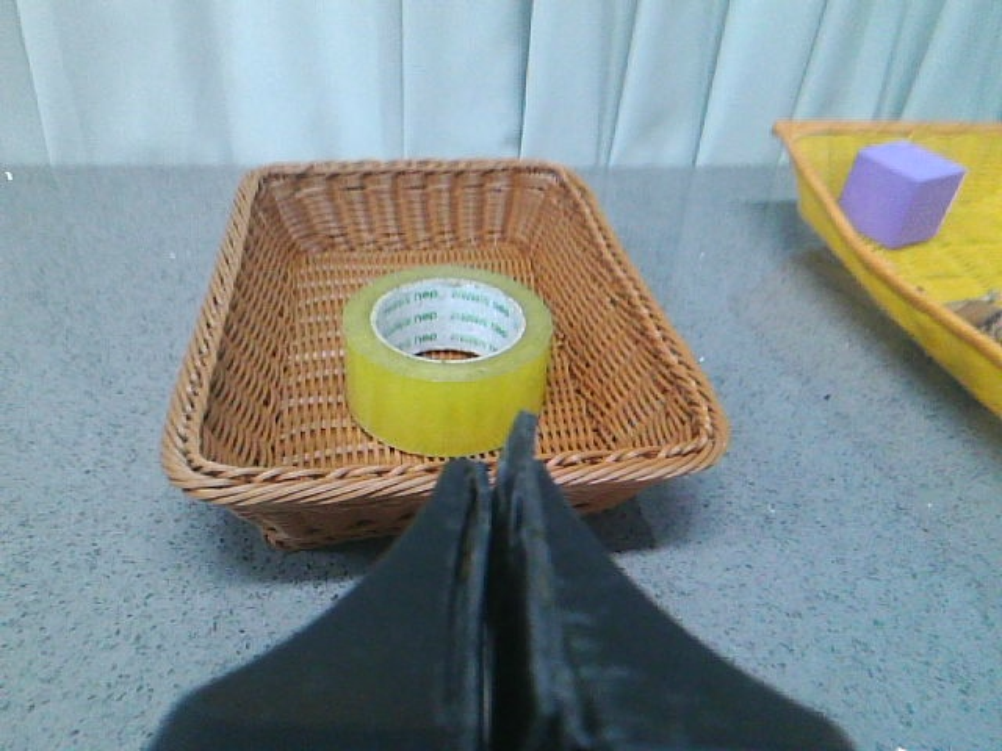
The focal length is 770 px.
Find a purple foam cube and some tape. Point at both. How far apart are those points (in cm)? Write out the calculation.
Purple foam cube: pixel (899, 191), depth ≈ 59.6 cm
Tape: pixel (426, 406), depth ≈ 36.5 cm
Difference across the image ≈ 37.2 cm
Depth difference = 59.6 - 36.5 = 23.1 cm
Distance = √(difference across the image² + depth difference²) = √(37.2² + 23.1²) = 43.8 cm
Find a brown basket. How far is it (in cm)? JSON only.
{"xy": [266, 445], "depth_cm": 38.9}
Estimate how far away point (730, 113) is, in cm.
78.0
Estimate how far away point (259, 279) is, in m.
0.472
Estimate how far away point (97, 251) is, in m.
0.577
